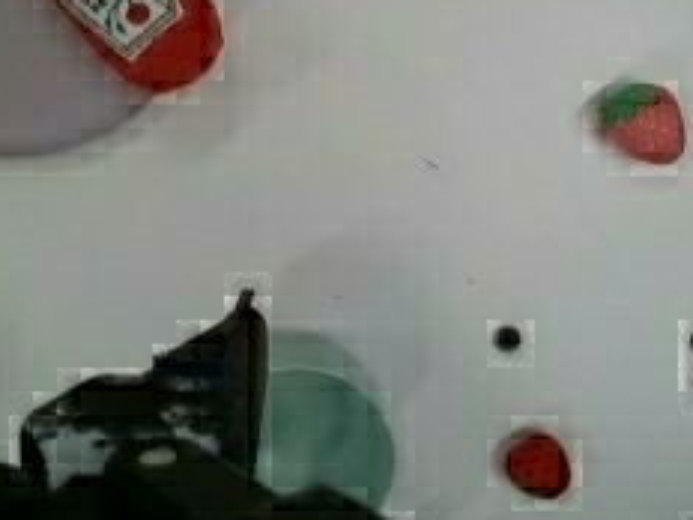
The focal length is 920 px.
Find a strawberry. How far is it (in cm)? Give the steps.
Location: (536, 464)
Endpoints: (520, 487), (560, 447)
Size in the image = √((560 - 520)² + (487 - 447)²) = 57 px
Physical size ≈ 3.5 cm
Distance = focal length · physical size / size in the image = 920 · 3.5 / 57 = 56.5 cm
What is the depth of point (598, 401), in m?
0.56
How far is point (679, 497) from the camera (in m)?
0.56
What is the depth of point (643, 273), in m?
0.57
